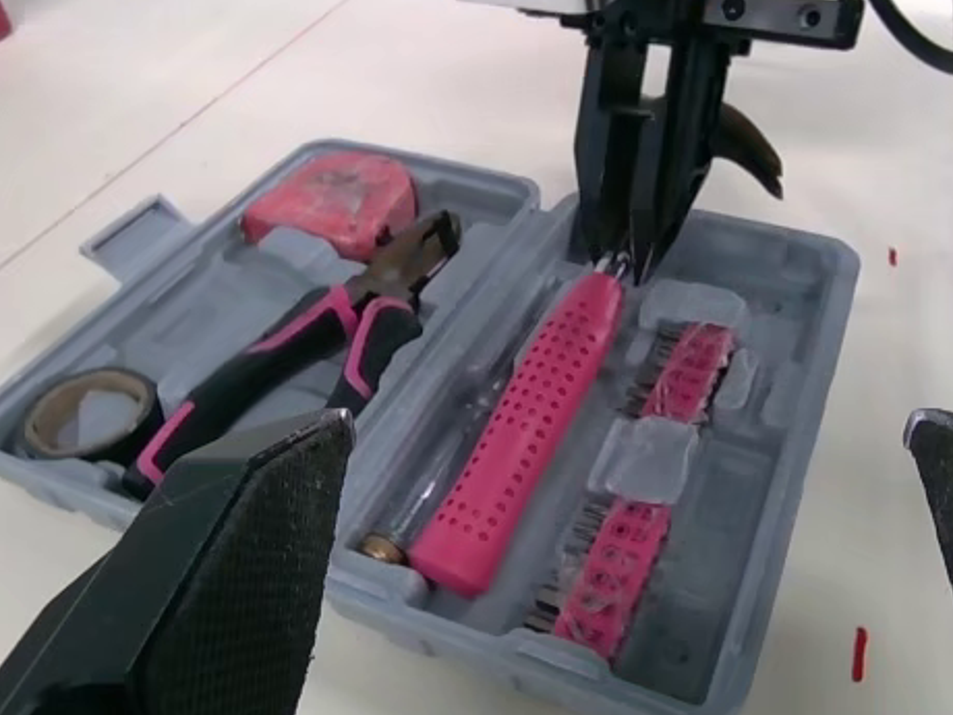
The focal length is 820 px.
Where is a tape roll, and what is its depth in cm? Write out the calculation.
Pixel: (50, 425)
Endpoints: (28, 410), (163, 417)
Size in the image = √((163 − 28)² + (417 − 410)²) = 135 px
Actual size ≈ 4.2 cm
Distance = focal length × actual size ÷ size in the image = 820 × 4.2 ÷ 135 = 25.5 cm
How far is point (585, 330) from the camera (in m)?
0.267
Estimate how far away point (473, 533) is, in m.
0.216
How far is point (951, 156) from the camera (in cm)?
39.9
